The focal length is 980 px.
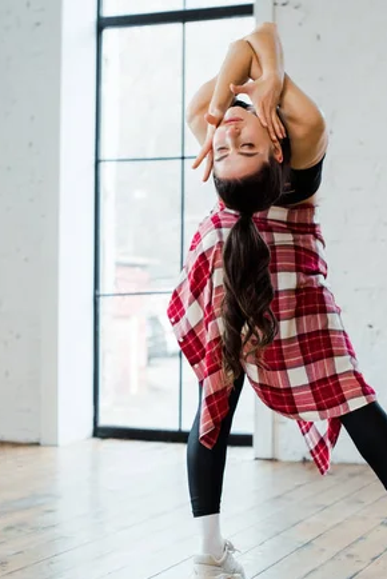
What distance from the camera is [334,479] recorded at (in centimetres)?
365

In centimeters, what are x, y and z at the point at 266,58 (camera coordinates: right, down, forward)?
(15, -49, 206)

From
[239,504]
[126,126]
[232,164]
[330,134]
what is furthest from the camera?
[126,126]

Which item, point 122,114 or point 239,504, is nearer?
point 239,504

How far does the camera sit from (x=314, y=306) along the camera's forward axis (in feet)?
6.78

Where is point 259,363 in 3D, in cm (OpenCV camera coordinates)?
(14, 16, 207)

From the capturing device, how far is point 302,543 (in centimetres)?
259

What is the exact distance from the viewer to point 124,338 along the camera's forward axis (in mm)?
4813

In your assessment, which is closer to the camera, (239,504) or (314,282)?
(314,282)

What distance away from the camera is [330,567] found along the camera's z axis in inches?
92.4

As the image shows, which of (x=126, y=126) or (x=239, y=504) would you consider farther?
(x=126, y=126)

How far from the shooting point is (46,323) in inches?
179

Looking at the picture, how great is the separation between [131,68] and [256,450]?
1983 millimetres

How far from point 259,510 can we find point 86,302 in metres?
1.96

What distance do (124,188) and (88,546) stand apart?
8.35 ft

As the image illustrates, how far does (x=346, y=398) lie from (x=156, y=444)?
2.60 meters

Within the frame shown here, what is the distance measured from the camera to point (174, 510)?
120 inches

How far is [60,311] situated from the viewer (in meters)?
4.53

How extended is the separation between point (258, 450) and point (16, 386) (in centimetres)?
124

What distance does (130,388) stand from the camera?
15.7 ft

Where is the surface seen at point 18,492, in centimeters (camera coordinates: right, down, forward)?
(-60, 70, 334)

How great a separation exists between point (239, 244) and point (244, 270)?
0.05m

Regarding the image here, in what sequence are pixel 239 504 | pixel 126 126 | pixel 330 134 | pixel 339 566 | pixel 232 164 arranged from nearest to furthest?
1. pixel 232 164
2. pixel 339 566
3. pixel 239 504
4. pixel 330 134
5. pixel 126 126
